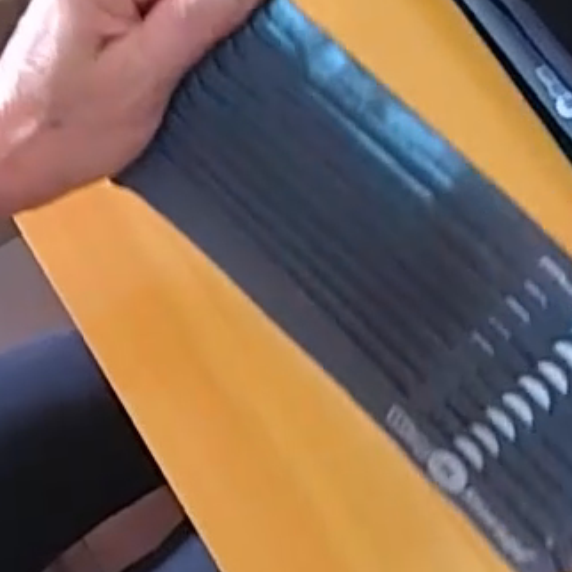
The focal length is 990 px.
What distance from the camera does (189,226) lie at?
316mm

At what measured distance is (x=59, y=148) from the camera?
0.977ft

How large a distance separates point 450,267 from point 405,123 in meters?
0.046

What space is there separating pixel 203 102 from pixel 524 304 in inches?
4.50

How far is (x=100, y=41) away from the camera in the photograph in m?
0.289

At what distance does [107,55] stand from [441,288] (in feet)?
0.396

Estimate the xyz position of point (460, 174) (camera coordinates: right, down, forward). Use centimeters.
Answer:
(5.3, -3.4, 29.6)

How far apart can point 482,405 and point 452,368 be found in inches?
0.54

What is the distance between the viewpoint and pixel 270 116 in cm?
30.1

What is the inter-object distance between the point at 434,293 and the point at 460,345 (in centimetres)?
1.7

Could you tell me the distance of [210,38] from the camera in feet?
0.955

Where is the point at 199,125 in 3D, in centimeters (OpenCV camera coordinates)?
(-2.7, -5.0, 30.4)

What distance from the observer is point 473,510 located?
29.5cm

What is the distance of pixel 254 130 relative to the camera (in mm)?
303

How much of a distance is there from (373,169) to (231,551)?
0.215 m

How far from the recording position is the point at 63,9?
28.7cm

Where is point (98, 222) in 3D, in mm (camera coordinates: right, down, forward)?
(-95, -33, 500)

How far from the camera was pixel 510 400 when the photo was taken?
0.285 meters
